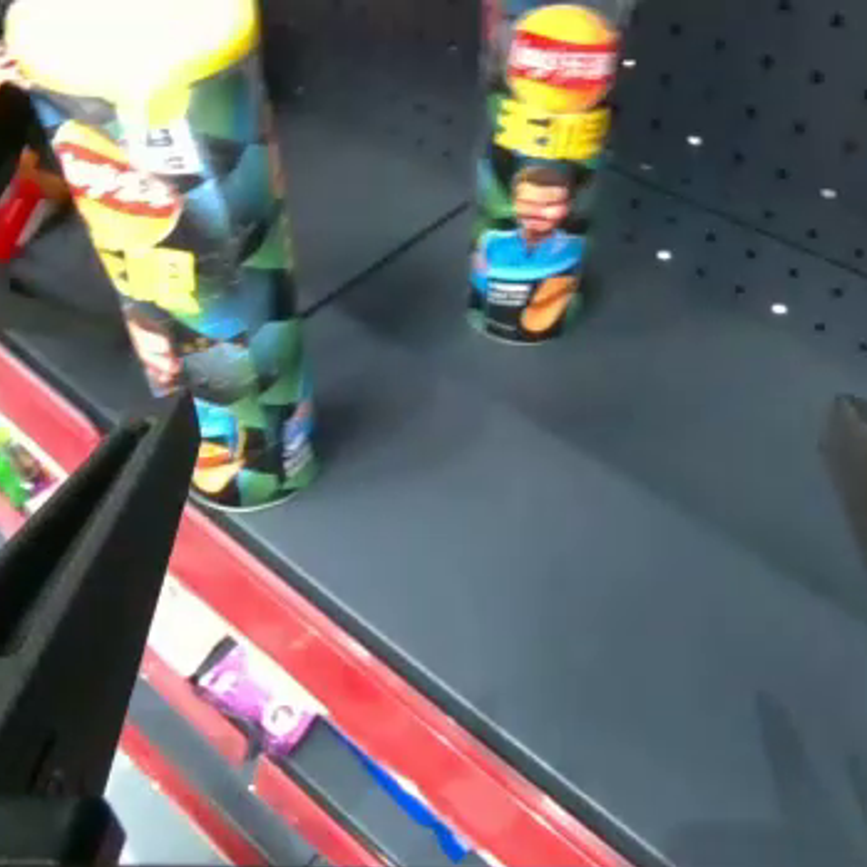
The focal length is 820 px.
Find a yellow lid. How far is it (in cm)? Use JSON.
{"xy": [118, 50], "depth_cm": 20.4}
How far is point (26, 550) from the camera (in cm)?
9.0
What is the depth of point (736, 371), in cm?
43.2
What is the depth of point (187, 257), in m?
0.25
